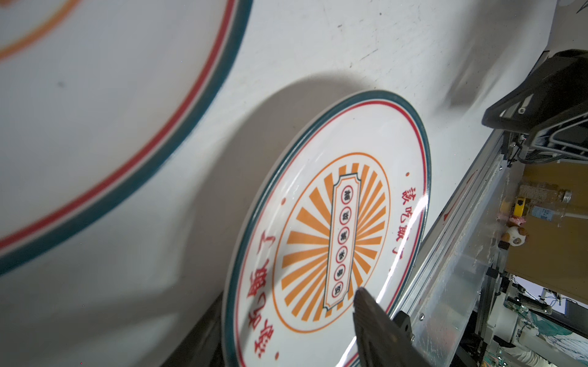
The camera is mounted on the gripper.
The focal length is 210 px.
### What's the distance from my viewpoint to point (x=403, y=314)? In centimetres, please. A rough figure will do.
25

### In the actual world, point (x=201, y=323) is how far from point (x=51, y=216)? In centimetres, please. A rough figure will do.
5

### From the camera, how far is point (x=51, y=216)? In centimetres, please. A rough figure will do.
5

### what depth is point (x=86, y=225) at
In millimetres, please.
56

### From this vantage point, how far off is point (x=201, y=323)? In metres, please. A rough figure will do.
0.07

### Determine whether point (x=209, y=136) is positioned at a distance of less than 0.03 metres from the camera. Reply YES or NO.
NO.

